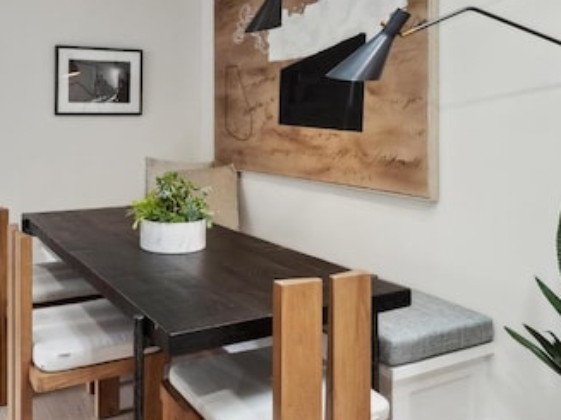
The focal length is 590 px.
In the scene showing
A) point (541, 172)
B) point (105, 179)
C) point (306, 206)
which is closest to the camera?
point (541, 172)

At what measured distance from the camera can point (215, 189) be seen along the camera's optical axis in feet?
11.9

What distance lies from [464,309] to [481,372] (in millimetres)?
235

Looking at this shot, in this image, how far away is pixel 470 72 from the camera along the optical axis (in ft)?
7.65

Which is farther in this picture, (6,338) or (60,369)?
(6,338)

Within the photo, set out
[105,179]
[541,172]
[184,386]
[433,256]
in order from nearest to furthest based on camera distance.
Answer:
1. [184,386]
2. [541,172]
3. [433,256]
4. [105,179]

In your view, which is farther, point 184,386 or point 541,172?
point 541,172

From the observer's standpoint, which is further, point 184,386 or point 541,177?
point 541,177

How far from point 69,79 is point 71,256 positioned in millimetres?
1998

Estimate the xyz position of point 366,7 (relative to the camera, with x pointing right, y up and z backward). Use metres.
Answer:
(0.37, 0.91, -2.74)

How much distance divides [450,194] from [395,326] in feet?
1.99

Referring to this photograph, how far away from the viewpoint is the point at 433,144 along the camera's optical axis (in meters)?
2.47

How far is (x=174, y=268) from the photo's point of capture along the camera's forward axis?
1.87 m

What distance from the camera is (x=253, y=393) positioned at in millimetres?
1563

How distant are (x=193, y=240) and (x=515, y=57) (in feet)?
4.19

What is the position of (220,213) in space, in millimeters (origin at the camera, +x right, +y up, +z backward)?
(-374, -20, -3592)

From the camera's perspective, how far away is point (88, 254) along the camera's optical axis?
199 centimetres

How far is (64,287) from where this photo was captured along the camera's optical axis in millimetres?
2540

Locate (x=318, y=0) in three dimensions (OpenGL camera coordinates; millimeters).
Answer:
(176, 1046, -3012)

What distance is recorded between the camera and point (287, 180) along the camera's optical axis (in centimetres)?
335

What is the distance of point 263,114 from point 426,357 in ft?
5.90

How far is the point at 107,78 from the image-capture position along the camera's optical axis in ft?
12.2

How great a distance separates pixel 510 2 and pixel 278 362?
1577mm
